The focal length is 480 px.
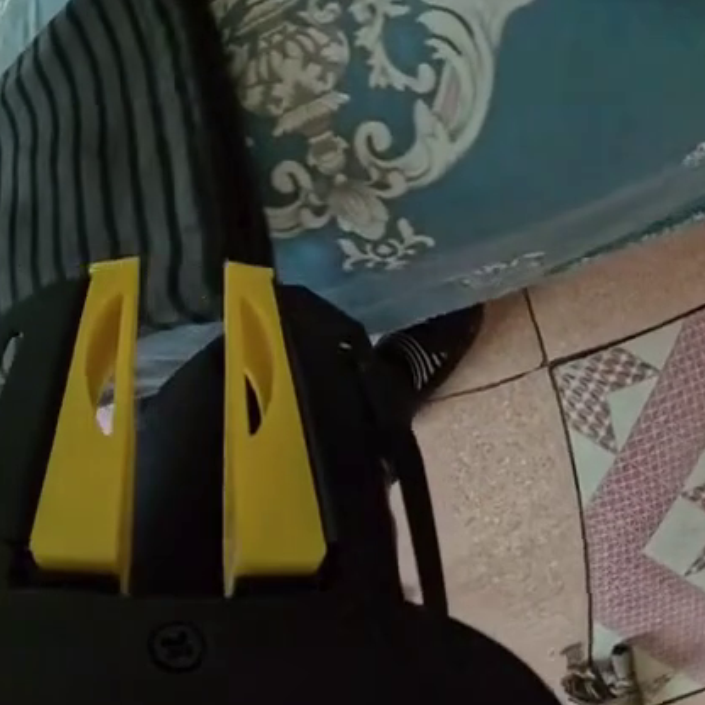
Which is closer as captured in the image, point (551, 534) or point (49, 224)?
point (49, 224)

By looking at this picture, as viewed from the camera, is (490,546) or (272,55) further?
(490,546)

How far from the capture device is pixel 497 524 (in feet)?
2.647

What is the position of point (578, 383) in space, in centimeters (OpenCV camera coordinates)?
(37.3, 5.8, 76.7)

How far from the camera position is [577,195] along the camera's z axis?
0.275 m

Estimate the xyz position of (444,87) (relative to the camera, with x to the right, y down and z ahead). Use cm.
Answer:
(5.9, -13.8, 23.8)

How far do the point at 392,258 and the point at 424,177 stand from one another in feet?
0.211

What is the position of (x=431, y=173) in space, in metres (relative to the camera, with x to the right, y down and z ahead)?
(0.048, -0.096, 0.258)

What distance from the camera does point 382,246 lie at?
298mm

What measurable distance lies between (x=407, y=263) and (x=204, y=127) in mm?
158

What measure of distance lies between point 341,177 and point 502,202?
9.7 cm

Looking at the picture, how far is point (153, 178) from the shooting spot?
26.8 cm

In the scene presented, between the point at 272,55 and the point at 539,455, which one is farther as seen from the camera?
the point at 539,455

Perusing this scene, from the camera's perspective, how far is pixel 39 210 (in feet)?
1.027

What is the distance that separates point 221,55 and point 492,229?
21.2 centimetres

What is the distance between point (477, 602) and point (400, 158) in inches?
31.91

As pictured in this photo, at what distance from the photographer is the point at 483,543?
813 mm

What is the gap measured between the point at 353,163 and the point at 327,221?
0.038 metres

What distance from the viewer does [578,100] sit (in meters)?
0.228

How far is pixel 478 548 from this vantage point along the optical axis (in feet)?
2.674

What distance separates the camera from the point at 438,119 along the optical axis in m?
0.244
